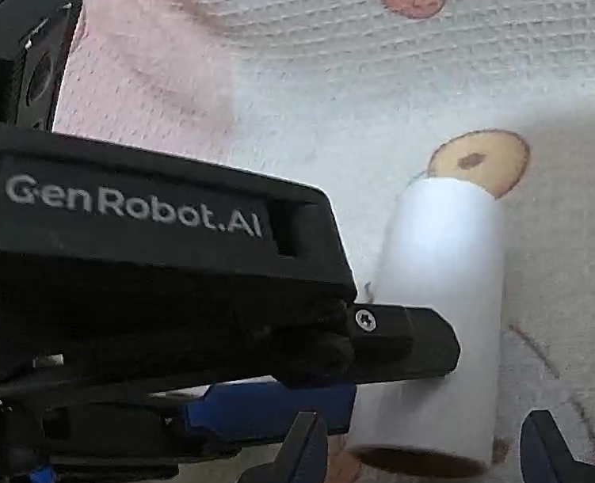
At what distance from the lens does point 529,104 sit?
0.772ft

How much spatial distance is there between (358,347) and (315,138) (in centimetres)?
22.5

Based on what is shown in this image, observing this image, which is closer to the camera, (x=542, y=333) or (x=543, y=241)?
(x=542, y=333)

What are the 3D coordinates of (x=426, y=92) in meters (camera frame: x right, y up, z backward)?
(0.072, 0.089, -0.269)

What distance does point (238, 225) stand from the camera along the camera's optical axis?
2.97 inches

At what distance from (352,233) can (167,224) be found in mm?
180

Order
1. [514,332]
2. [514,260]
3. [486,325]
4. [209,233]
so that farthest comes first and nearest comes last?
[514,260] > [514,332] > [486,325] > [209,233]

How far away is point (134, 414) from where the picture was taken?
129 millimetres

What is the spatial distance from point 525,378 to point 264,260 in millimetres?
113

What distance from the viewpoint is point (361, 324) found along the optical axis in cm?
10.3

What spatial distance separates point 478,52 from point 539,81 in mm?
37

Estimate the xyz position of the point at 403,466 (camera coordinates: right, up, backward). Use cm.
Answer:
(3.1, -7.1, -13.9)

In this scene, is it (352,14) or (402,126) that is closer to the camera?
(352,14)

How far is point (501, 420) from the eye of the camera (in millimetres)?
140

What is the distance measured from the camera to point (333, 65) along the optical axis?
0.928 feet

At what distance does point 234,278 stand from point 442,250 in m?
0.10

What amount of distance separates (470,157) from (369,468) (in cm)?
15.8

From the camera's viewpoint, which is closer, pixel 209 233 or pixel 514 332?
pixel 209 233

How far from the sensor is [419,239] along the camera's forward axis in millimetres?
156

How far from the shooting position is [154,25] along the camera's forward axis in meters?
0.28

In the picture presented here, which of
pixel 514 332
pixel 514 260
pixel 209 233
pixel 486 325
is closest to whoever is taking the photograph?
pixel 209 233

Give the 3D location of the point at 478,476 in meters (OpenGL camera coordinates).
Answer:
(0.054, -0.074, -0.132)

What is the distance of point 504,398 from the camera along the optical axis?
0.473 feet
